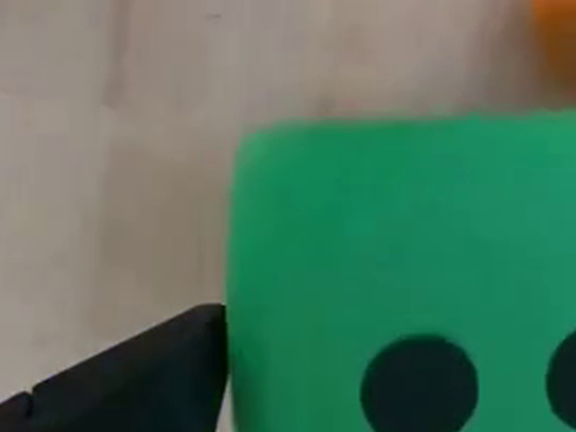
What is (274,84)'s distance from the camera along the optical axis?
0.168 m

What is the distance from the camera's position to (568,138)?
8.8cm

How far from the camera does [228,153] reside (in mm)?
171

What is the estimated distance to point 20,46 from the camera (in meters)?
0.171

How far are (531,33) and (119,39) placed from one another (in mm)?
96

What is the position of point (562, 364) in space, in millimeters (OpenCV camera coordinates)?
(36, 20, 87)

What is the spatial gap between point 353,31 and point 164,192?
0.192ft

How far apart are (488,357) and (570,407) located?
13 mm

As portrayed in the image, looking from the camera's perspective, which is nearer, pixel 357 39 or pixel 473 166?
pixel 473 166

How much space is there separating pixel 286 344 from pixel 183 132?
0.091 m

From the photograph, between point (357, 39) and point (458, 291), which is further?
point (357, 39)

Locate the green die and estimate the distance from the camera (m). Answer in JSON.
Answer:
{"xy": [473, 370], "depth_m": 0.088}

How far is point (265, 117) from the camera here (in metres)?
0.169

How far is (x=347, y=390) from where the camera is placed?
8.9cm

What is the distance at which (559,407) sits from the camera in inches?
3.44

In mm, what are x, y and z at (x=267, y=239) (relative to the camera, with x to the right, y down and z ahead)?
(-2, 3, 93)

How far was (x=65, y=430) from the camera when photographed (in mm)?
72
